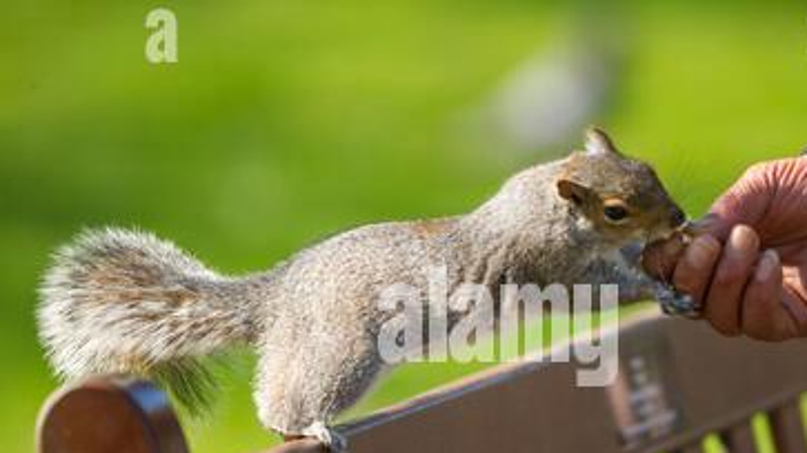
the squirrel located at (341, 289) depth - 1.59m
